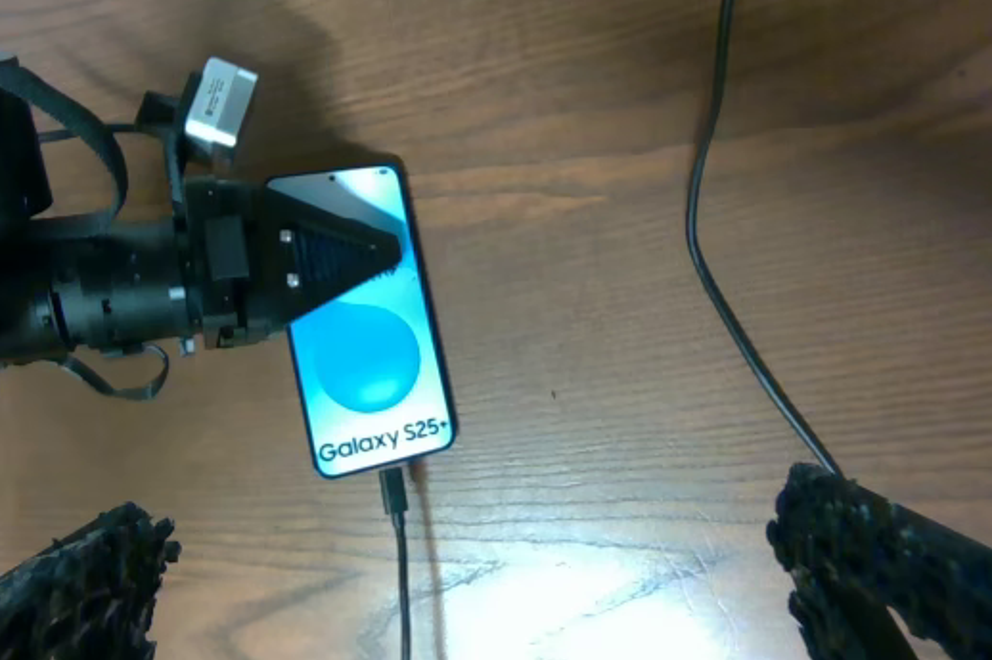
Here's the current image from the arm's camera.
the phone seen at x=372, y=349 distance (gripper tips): 24.3 centimeters.
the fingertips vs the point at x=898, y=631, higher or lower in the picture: Higher.
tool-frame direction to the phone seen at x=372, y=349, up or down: Down.
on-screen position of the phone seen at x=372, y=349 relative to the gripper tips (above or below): Above.
